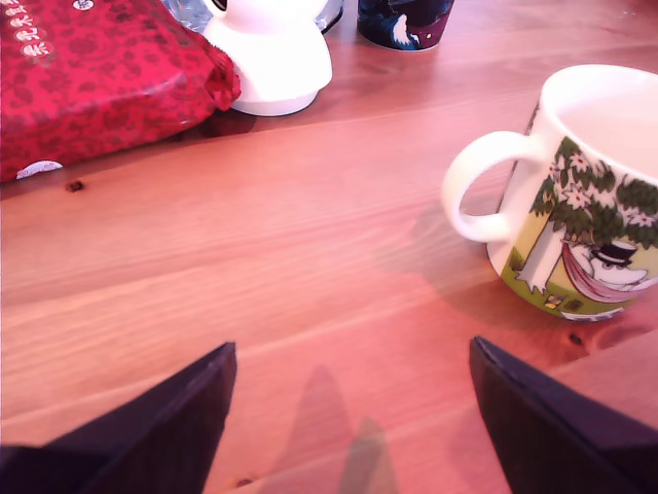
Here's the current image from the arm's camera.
(1) nearer the camera? the spot at pixel (336, 242) or the spot at pixel (7, 367)
Solution: spot at pixel (7, 367)
(2) The spot at pixel (336, 242) from the spot at pixel (87, 314), distance in inches?
Solution: 4.3
(3) How far away does the spot at pixel (224, 278) sit from the point where this was shot in inches?
Solution: 7.9
(4) The spot at pixel (224, 278) to the spot at pixel (455, 440), how far in inches?
Solution: 4.4
(5) camera to the spot at pixel (250, 217) distance pls
Measure in inches.
Solution: 9.0
(6) Looking at this photo, what's the depth of the spot at pixel (455, 440) in inches?
Solution: 6.5
(7) Estimate the camera's range to the spot at pixel (87, 314). Measure in inches.
Solution: 7.3
